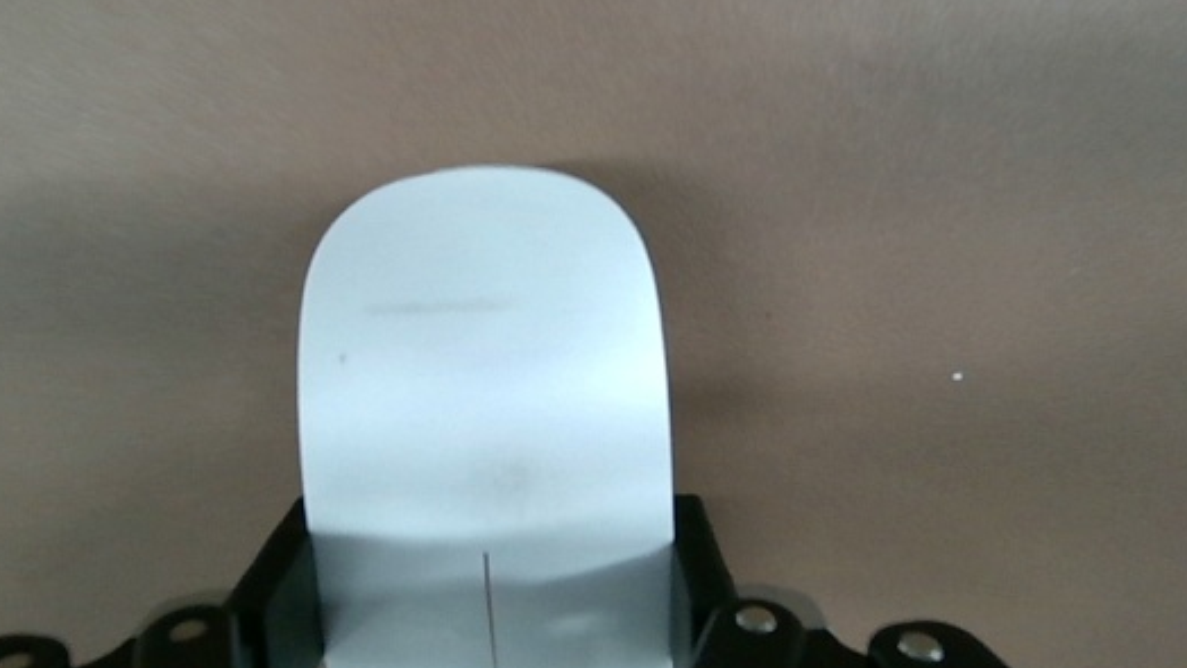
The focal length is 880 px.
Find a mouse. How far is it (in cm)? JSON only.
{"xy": [485, 377], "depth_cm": 14.3}
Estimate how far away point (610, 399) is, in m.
0.142
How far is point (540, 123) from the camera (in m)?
0.161
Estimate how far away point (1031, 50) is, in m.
0.156
